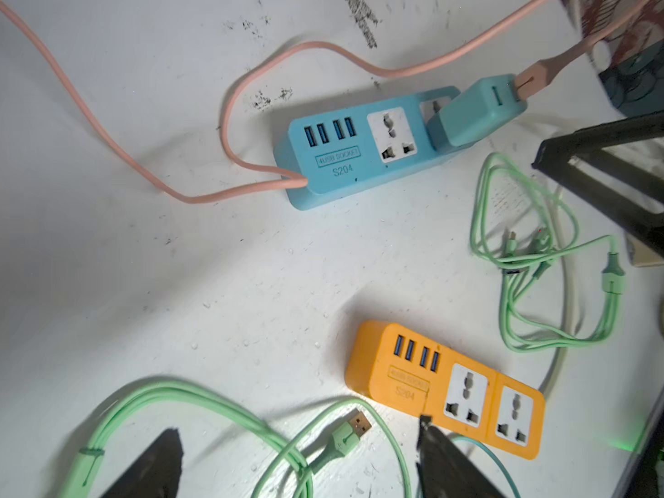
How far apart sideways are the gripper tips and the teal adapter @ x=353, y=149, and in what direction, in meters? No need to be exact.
Right: 0.04 m
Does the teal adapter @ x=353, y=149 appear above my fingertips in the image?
Yes
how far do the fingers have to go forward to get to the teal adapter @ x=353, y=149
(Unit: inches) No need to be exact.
About 6 in
